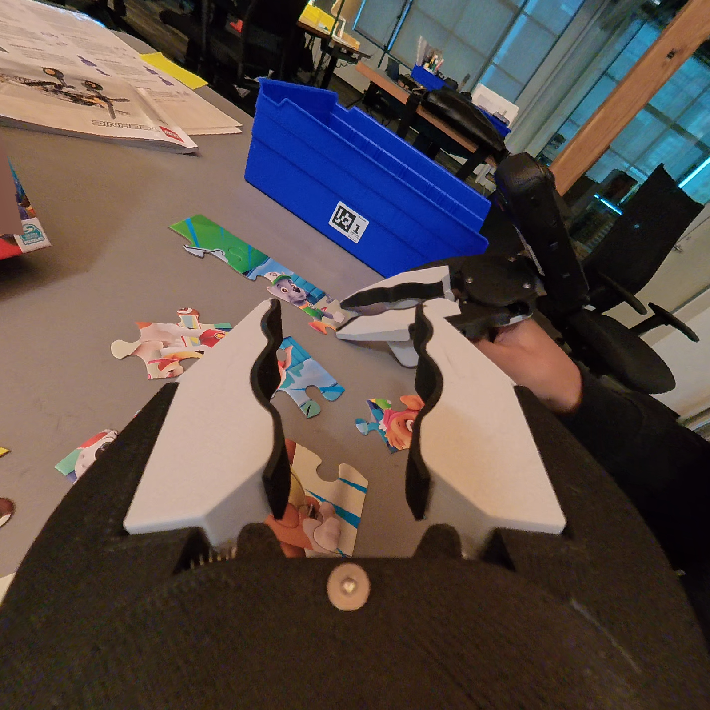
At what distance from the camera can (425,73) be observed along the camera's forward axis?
204.0 cm

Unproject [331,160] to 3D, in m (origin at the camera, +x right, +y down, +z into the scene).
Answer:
(-0.024, -0.201, 0.361)

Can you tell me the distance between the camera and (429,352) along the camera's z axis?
4.14 inches

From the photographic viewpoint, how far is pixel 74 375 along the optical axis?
181 millimetres

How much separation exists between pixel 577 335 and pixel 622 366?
195mm

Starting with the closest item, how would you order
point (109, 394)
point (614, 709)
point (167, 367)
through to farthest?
point (614, 709) < point (109, 394) < point (167, 367)

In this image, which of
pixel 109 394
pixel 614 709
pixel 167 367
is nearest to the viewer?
pixel 614 709

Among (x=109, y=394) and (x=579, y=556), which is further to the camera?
(x=109, y=394)

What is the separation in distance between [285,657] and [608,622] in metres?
0.044

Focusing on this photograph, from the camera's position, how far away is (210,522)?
0.207ft

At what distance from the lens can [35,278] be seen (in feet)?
0.670

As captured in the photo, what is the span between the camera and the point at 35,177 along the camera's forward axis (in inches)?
10.03

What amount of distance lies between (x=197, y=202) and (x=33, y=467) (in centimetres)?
26.7

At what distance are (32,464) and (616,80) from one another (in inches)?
261.82

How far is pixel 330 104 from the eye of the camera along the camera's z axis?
50.2 centimetres

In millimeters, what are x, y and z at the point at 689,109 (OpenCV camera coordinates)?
(4081, -3011, 4262)

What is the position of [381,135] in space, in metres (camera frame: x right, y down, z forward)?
(0.039, -0.322, 0.512)

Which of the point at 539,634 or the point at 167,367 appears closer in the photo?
the point at 539,634

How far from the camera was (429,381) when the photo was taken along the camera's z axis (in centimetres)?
10.3

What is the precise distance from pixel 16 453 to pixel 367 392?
19.8 centimetres

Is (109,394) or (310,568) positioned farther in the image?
(109,394)

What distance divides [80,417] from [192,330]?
3.24 inches

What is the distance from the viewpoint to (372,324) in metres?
0.286
